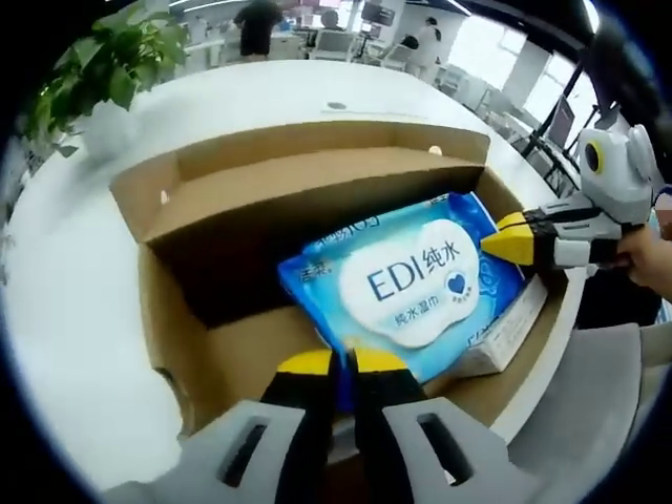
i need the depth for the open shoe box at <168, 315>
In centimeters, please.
7.9 cm.
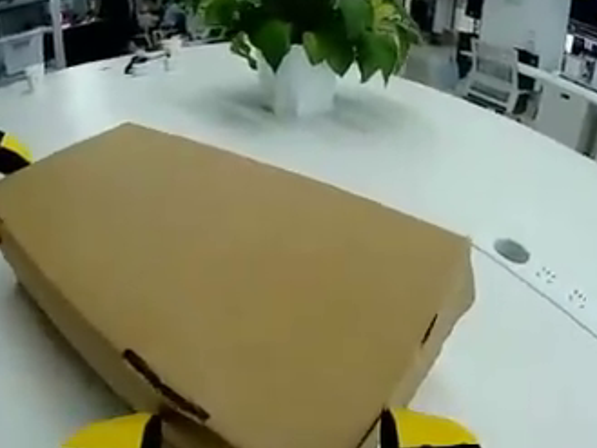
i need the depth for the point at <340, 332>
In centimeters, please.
12.8 cm.
